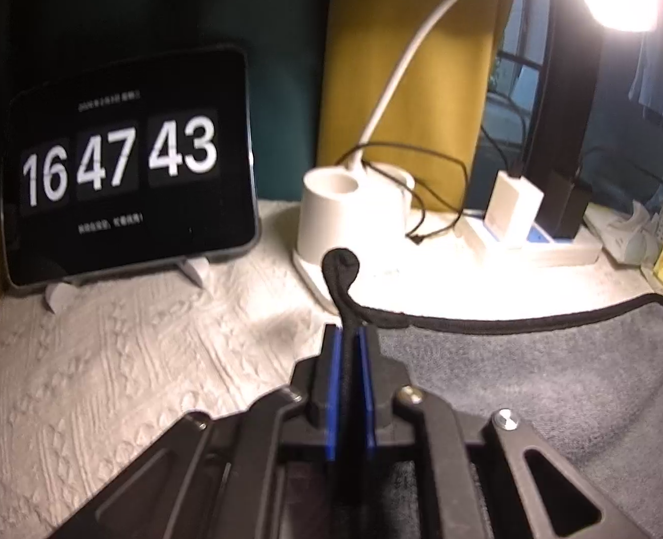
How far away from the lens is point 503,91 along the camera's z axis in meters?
0.394

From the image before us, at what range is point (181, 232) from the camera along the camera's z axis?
0.223 metres

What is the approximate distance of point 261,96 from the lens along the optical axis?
24.7 cm

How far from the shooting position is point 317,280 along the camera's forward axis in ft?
0.744

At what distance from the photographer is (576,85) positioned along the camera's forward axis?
28.7cm

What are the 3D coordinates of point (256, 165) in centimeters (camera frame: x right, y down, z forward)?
(-7.5, -10.2, 29.1)

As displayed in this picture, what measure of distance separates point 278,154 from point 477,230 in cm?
20.7

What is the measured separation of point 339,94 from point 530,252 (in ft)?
0.756

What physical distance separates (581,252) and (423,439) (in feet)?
1.108

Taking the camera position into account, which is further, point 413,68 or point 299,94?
point 299,94

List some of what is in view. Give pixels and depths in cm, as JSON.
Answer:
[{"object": "white tabletop", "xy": [96, 376], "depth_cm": 14.7}]

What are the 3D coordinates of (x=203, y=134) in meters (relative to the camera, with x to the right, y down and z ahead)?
(-0.104, -0.106, 0.216)

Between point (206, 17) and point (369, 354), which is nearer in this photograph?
point (369, 354)

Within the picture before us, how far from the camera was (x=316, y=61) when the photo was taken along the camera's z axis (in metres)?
0.231

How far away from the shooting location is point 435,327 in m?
0.140

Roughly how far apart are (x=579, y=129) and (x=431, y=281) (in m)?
0.389

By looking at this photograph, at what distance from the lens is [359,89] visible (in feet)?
0.743
